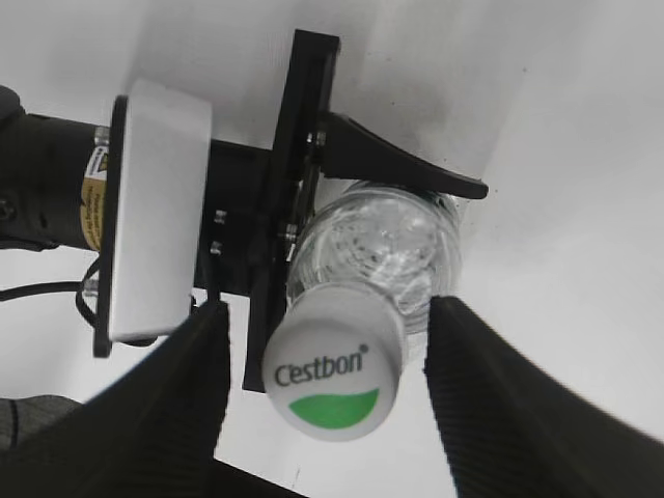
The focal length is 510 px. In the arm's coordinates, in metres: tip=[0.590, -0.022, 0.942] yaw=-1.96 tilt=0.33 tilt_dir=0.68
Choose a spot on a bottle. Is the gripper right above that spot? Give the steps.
Bottle: pixel (379, 244)
Where the gripper would land: (329, 336)
Error right in the picture ≈ 0.002 m
Error up in the picture ≈ 0.007 m
Picture right, in the arm's axes = (cos(yaw), sin(yaw)) = (cos(-1.96), sin(-1.96)) = (-0.379, -0.925)
Picture up, in the arm's axes = (-sin(yaw), cos(yaw)) = (0.925, -0.379)
Move = error right · picture right + error up · picture up = 0.002 · (-0.379, -0.925) + 0.007 · (0.925, -0.379) = (0.006, -0.005) m
Target = tip + move = (0.590, -0.022) + (0.006, -0.005) = (0.596, -0.027) m
Distance to move = √(0.006² + (-0.005)²) = 0.008 m
Lined up (within 0.02 m)? 0.008 < 0.02, so yes
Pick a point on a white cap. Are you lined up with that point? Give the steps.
White cap: pixel (333, 363)
Where the gripper would land: (329, 336)
Error right in the picture ≈ 0.004 m
Error up in the picture ≈ -0.001 m
Picture right, in the arm's axes = (cos(yaw), sin(yaw)) = (cos(-1.96), sin(-1.96)) = (-0.379, -0.925)
Picture up, in the arm's axes = (-sin(yaw), cos(yaw)) = (0.925, -0.379)
Move = error right · picture right + error up · picture up = 0.004 · (-0.379, -0.925) + (-0.001) · (0.925, -0.379) = (-0.002, -0.003) m
Target = tip + move = (0.590, -0.022) + (-0.002, -0.003) = (0.588, -0.025) m
Distance to move = √((-0.002)² + (-0.003)²) = 0.004 m
Lined up (within 0.02 m)? 0.004 < 0.02, so yes
